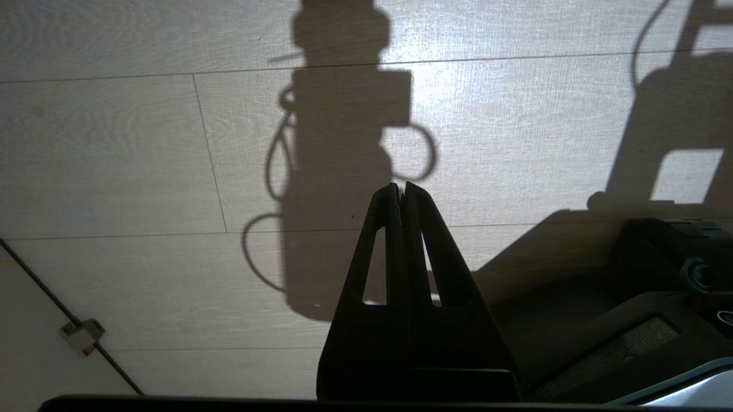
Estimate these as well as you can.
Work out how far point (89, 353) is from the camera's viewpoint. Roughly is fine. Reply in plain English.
Point (89, 353) is at a depth of 54 cm.

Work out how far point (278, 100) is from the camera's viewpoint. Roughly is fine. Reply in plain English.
Point (278, 100) is at a depth of 41 cm.

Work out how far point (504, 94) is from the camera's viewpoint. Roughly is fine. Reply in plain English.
Point (504, 94) is at a depth of 41 cm.

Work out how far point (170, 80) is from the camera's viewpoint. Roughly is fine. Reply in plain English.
Point (170, 80) is at a depth of 41 cm.

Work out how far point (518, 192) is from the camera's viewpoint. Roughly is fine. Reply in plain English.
Point (518, 192) is at a depth of 45 cm.

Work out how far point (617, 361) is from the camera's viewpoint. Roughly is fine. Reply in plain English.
Point (617, 361) is at a depth of 28 cm.

